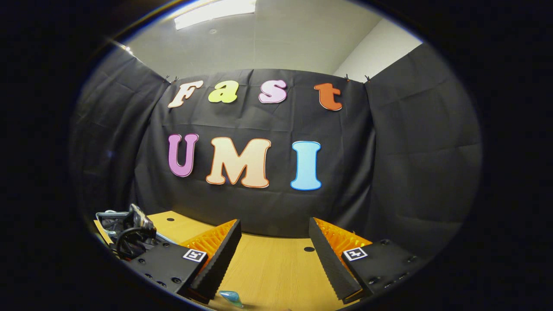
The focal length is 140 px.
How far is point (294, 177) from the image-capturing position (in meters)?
0.727

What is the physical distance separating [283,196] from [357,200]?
48.2cm

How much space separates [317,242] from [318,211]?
25.89 inches

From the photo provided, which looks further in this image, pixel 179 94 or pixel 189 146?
pixel 179 94

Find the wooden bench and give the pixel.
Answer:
(277, 270)

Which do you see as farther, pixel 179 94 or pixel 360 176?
pixel 179 94

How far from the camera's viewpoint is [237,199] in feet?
2.293

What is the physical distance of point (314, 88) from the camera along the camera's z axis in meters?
0.842

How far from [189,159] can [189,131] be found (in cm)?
21.8

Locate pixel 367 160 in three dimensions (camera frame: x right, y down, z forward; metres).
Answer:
(0.574, 0.011, 0.745)

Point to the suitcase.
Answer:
[106, 214]

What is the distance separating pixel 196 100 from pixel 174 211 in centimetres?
91.6

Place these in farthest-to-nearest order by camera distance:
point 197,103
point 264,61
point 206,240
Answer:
point 264,61 > point 197,103 > point 206,240

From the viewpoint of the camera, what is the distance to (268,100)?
2.739ft

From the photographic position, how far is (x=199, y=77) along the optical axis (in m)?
0.902

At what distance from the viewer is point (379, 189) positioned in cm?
65.6

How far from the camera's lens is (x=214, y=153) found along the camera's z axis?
29.09 inches

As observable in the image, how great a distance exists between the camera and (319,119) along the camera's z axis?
2.608 feet

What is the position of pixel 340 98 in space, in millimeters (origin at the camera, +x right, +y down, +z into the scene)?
(446, -479, 823)
